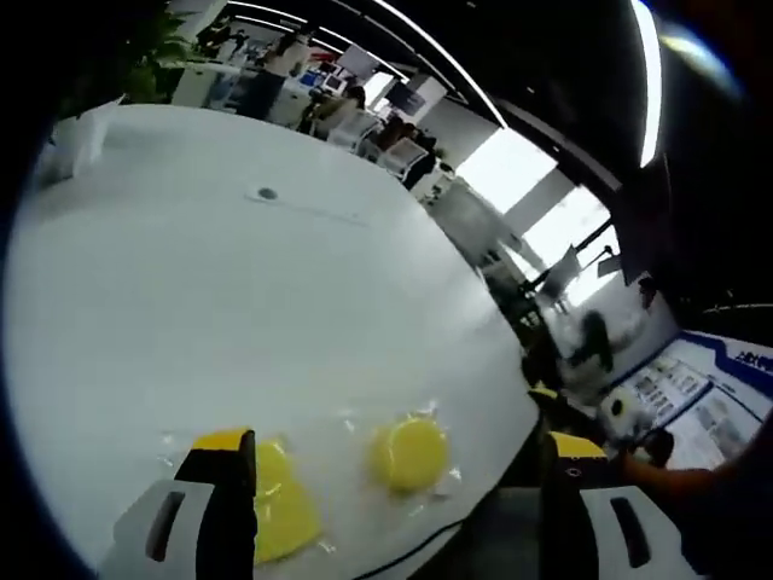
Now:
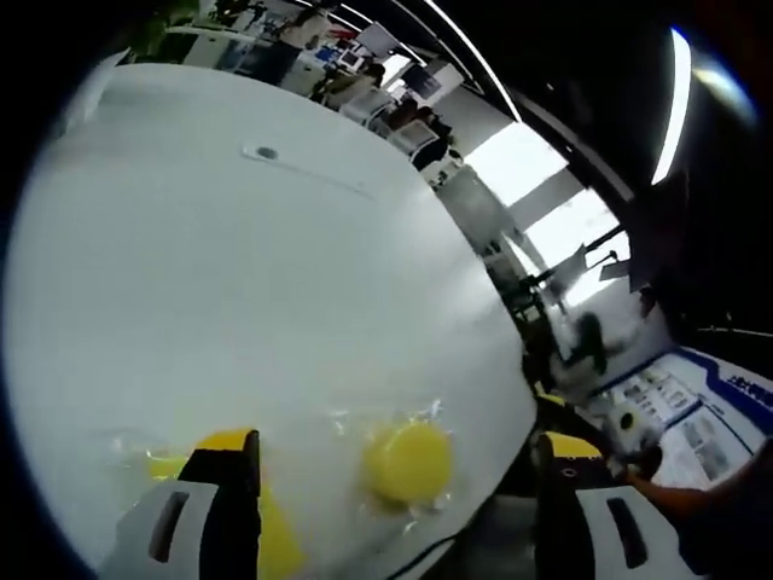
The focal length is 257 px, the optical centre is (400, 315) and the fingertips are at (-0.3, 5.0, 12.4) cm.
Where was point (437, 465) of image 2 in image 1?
[436, 457]
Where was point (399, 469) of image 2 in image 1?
[400, 461]
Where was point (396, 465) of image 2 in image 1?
[397, 458]
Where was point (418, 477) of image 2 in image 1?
[418, 468]
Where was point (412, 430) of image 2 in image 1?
[410, 426]
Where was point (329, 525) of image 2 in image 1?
[344, 510]
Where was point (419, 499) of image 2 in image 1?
[422, 488]
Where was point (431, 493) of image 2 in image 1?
[432, 482]
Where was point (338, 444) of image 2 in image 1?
[349, 441]
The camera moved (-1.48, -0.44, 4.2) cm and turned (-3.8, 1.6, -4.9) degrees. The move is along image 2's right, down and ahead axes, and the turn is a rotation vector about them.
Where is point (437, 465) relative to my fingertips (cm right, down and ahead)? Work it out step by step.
Same point in image 1: (436, 457)
Lens distortion: too large to triangulate
Estimated depth ≈ 19.7 cm
Right of the camera ≈ 3.3 cm
Down from the camera ≈ 13.2 cm
From the fingertips = (right, down, depth) − fingertips = (3.3, 13.2, 19.7) − (-0.3, 5.0, 12.4) = (3.6, 8.2, 7.3) cm
If I closed now, would that point be between the fingertips? no
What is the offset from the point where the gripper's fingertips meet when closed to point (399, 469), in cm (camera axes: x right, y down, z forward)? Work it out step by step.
Same point in image 1: (400, 461)
Lens distortion: too large to triangulate
Estimated depth ≈ 17.3 cm
Right of the camera ≈ -0.1 cm
Down from the camera ≈ 11.9 cm
From the fingertips = (right, down, depth) − fingertips = (-0.1, 11.9, 17.3) − (-0.3, 5.0, 12.4) = (0.2, 6.9, 4.9) cm
If I closed now, would that point be between the fingertips? no
